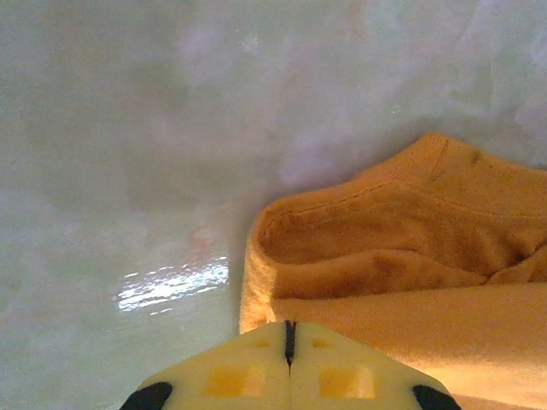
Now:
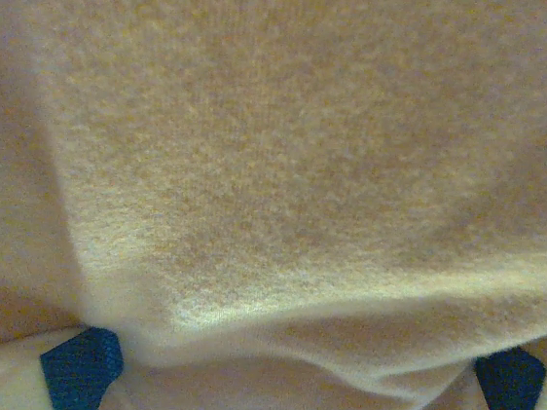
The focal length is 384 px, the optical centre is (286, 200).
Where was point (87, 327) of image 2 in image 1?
moved
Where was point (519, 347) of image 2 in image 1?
on the gripper
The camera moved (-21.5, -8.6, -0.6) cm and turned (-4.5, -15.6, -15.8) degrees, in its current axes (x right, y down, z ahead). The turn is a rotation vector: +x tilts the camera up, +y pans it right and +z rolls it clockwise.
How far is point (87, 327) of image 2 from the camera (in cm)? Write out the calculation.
Same point in image 1: it moved, so can't triangulate
Depth ≈ 8.9 cm
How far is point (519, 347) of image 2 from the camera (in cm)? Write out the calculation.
Same point in image 1: it moves with the camera, so can't triangulate
Depth ≈ 8.0 cm
